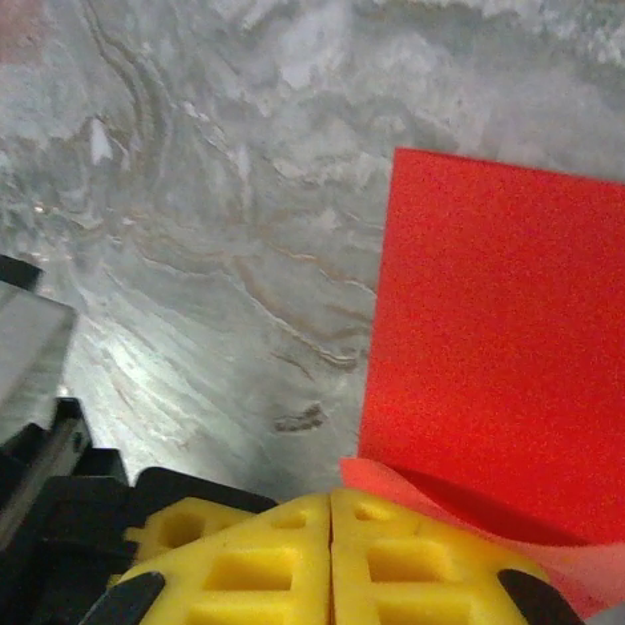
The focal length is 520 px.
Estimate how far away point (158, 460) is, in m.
0.226
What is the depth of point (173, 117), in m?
0.164
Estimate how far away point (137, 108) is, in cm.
18.1
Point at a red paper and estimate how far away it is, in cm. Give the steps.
Location: (559, 395)
Edge pixels: (545, 544), (593, 181)
Size in pixels = √((593 − 545)² + (544 − 181)²) = 366 px
Actual size ≈ 6.0 cm
Distance from the camera = focal length × actual size ÷ size in pixels = 520 × 6.0 ÷ 366 = 8.5 cm
